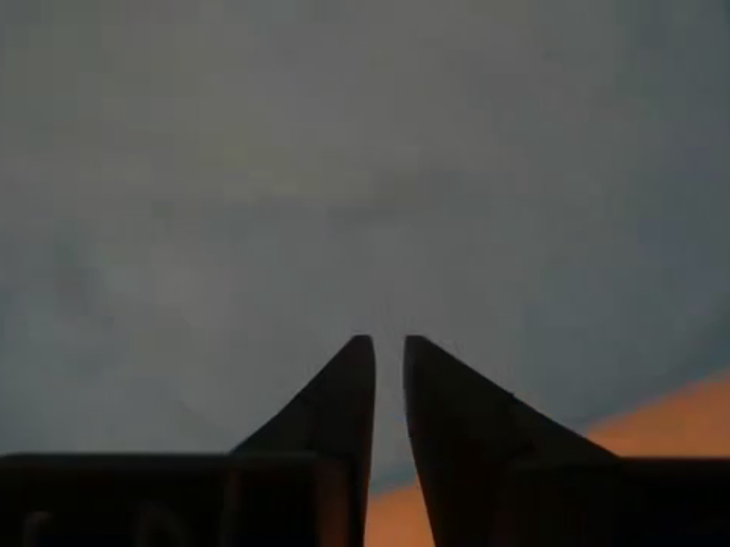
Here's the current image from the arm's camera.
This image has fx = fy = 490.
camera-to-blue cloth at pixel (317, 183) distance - 16.4 cm.
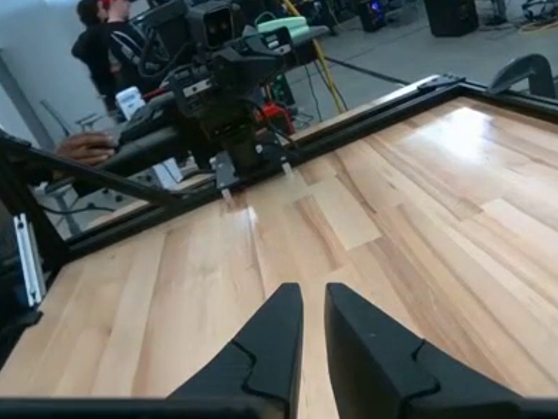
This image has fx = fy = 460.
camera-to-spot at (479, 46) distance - 408.2 cm.
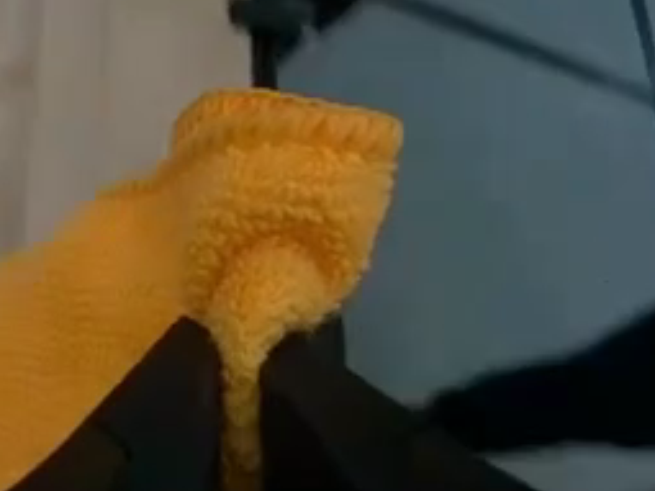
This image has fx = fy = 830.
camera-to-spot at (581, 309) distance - 201.0 cm.
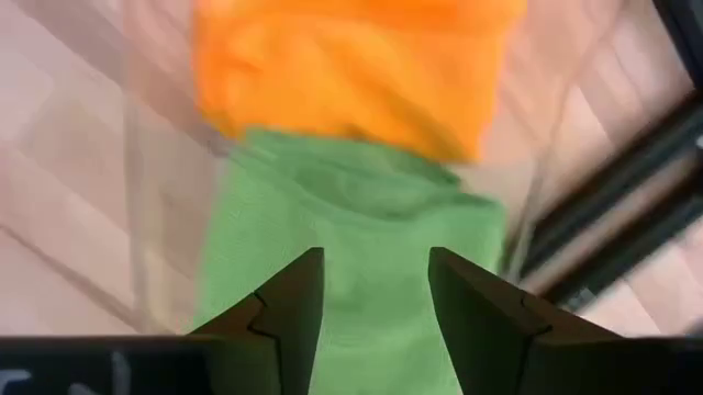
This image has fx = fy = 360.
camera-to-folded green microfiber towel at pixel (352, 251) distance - 23.8 cm.
